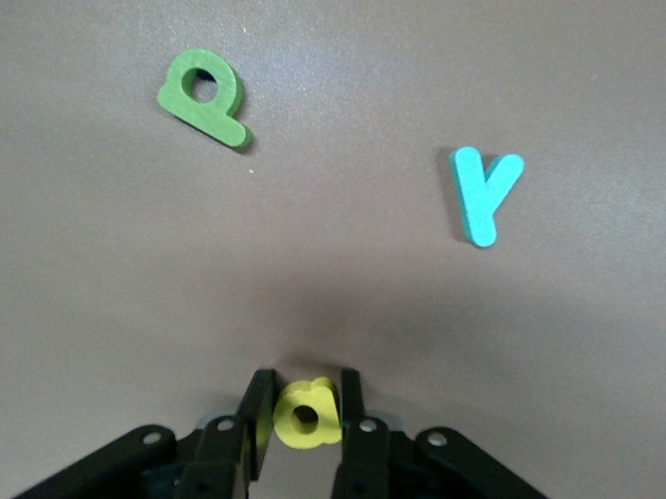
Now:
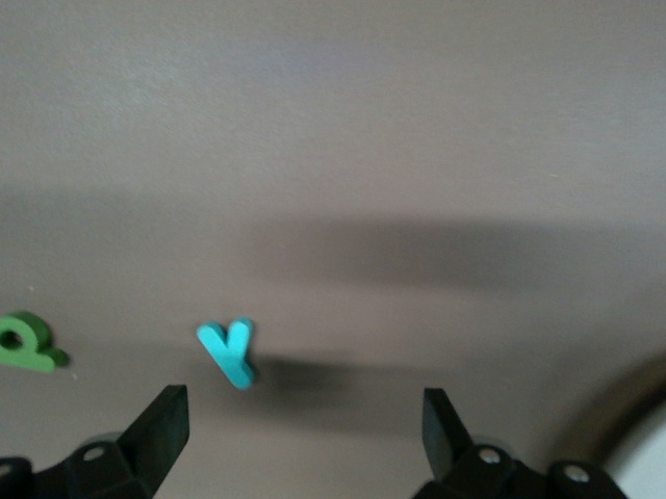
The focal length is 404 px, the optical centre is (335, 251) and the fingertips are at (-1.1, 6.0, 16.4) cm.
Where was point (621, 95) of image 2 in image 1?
out of view
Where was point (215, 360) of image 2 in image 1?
[464, 197]
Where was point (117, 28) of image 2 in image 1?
out of view
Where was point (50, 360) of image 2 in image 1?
[242, 132]
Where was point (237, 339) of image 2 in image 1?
[500, 180]
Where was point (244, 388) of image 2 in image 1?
[482, 244]
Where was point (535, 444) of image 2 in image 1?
out of view
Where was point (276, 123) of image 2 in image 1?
out of view
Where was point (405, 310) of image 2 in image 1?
out of view
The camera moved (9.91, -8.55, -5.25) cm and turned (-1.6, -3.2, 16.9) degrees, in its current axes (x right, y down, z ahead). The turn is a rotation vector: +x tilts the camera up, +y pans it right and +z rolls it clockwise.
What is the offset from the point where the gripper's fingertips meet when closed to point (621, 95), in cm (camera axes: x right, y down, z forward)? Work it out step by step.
Match in image 1: out of view, so can't triangulate
Estimated depth ≈ 16.8 cm
Right of the camera ≈ 12.1 cm
Down from the camera ≈ -6.6 cm
From the fingertips = (right, down, depth) − fingertips = (12.1, -6.6, 16.8) − (-1.1, 6.0, 16.4) = (13.2, -12.6, 0.4) cm
If I closed now, would that point be between the fingertips? no
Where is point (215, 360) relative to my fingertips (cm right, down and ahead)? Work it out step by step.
Match in image 1: (464, 197)
Lens distortion: small
Without the rotation = (464, 197) rotated by (1.6, 3.2, -16.9) degrees = (466, 145)
Disparity in x = 466 − 215 = 251 px
Pixels from centre = 466 − 335 = 131 px
Depth = (focal length × move right − pixels from centre × move ahead) ÷ disparity = (404 × 9.91 − 131 × (-5.25)) ÷ 251 = (4003.64 − (-687.75)) ÷ 251 = 4691.39 ÷ 251 = 18.7 cm
Right of the camera = (x − centre x) × depth ÷ focal length = (215 − 335) × 18.7 ÷ 404 = -5.6 cm
Down from the camera = (y − centre y) × depth ÷ focal length = (360 − 251) × 18.7 ÷ 404 = 5.0 cm
From the fingertips = (right, down, depth) − fingertips = (-5.6, 5.0, 18.7) − (-1.1, 6.0, 16.4) = (-4.5, -1.0, 2.3) cm
If I closed now, would that point be between the fingertips? no
